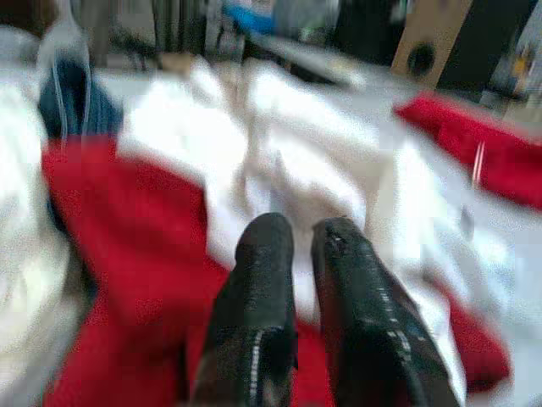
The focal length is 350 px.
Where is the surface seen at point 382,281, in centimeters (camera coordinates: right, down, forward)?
(2.1, 1.5, 6.6)

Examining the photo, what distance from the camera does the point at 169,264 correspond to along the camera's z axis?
0.559 ft

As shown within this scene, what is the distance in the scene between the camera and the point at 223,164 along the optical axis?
0.660 ft

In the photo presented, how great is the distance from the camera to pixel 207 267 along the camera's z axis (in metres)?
0.173

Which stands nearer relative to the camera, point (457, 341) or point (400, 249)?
point (400, 249)

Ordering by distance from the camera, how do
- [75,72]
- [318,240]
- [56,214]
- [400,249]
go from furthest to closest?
[75,72]
[56,214]
[400,249]
[318,240]

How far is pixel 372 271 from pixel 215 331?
3.2cm

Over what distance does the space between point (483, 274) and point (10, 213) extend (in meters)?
0.304

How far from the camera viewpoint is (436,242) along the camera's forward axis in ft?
0.784

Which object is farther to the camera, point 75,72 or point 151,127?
point 75,72

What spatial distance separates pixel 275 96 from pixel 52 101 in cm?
16.8

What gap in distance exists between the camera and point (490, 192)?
1.626ft

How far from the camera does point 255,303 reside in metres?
0.061

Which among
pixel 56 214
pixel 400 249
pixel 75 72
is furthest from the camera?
pixel 75 72

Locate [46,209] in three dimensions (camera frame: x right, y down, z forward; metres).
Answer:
(-0.133, 0.003, 0.197)

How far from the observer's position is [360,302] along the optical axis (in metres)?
0.062

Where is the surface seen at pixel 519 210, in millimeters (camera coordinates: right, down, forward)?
(340, 8, 473)

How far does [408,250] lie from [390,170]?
0.049 metres

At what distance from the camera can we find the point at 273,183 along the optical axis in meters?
0.190

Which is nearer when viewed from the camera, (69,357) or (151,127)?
(69,357)

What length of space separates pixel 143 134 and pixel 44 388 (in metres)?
0.137

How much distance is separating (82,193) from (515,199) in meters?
0.526

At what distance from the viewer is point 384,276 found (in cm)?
6.8
